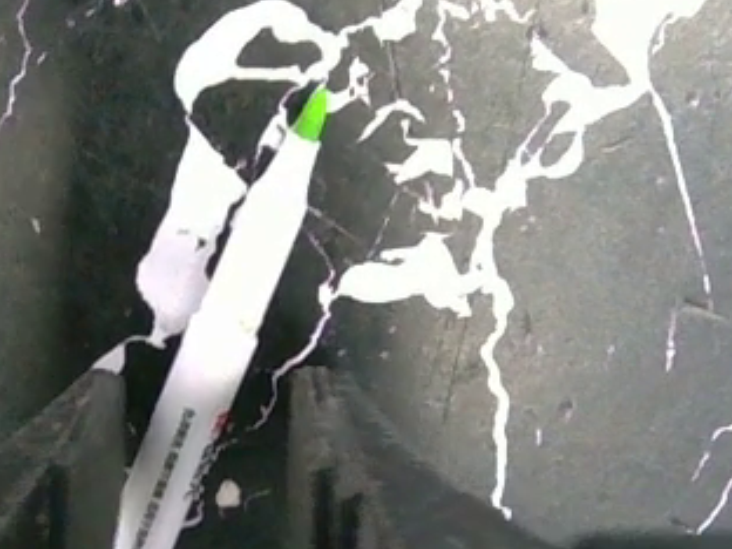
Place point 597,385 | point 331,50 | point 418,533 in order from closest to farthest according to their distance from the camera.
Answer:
point 418,533 → point 331,50 → point 597,385

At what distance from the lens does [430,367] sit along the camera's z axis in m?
0.15

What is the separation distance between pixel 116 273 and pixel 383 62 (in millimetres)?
48

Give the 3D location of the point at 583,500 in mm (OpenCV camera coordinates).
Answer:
(33, 35, 162)

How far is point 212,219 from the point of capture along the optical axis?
14.2cm

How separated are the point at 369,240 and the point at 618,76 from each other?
0.04 m

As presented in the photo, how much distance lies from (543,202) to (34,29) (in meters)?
0.07

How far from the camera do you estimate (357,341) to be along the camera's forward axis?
14.9cm

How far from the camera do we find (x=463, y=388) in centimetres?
15.3

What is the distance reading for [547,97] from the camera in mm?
140

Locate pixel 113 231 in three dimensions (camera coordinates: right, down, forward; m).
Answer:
(-0.036, -0.006, 0.141)

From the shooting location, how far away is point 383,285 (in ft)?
0.48

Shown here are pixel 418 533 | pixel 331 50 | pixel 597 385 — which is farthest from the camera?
pixel 597 385

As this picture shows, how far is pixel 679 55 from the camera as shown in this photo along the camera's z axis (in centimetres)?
13.9

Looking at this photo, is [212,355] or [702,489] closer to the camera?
[212,355]

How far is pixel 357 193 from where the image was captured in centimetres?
14.2

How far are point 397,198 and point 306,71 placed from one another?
2.2 centimetres

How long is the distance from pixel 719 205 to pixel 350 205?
51 mm

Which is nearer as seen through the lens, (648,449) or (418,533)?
(418,533)

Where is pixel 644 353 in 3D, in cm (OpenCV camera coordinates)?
(4.0, 1.2, 15.4)

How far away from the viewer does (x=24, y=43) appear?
0.13 metres

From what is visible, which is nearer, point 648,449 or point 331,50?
point 331,50
